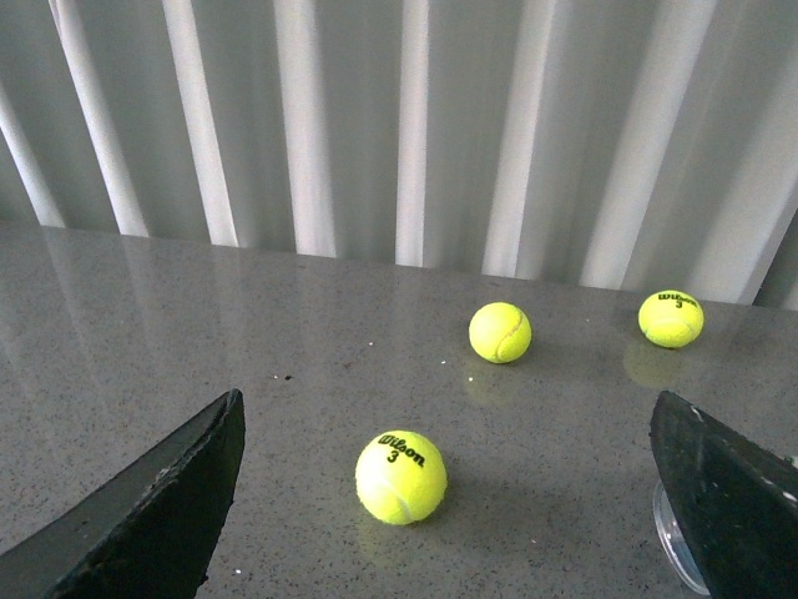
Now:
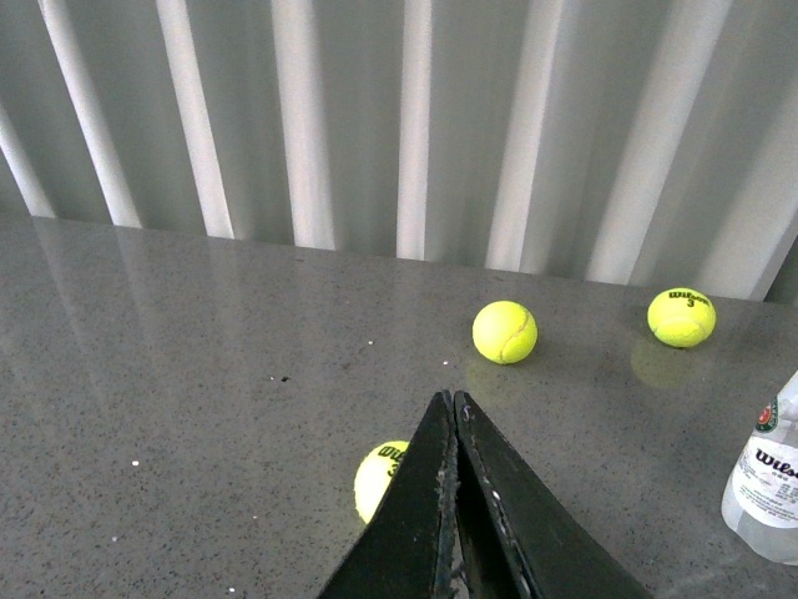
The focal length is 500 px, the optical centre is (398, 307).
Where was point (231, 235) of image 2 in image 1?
[235, 243]
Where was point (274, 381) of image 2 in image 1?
[278, 379]
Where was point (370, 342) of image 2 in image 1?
[371, 343]
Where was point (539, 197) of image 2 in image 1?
[533, 205]
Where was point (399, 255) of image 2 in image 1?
[398, 261]
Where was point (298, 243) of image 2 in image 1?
[300, 251]
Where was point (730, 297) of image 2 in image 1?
[719, 301]
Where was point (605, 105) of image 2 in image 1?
[594, 116]
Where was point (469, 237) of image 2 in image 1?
[466, 244]
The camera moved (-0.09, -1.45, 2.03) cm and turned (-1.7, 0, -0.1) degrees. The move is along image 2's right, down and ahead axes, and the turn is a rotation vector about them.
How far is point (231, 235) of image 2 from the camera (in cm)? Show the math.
Match in image 1: (235, 243)
Lens distortion: small
With the camera's turn undone = (235, 243) rotated by (1.7, 0, 0.1) degrees = (234, 228)
Parallax in y = 228 - 235 = -7 px, too small to triangulate
Estimated depth ~ 77.1 cm
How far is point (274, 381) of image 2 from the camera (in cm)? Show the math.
Match in image 1: (278, 379)
Lens distortion: small
With the camera's turn undone = (278, 379) rotated by (1.7, 0, 0.1) degrees = (278, 364)
Parallax in y = 364 - 381 = -17 px
Pixels from centre = 364 - 307 = 57 px
Depth = (focal length * move down - pixels from centre * move ahead) / parallax = (500 * (-1.45) - 57 * 2.03) / (-17) = (-725 - 115.71) / (-17) = -840.71 / (-17) = 49.5 cm
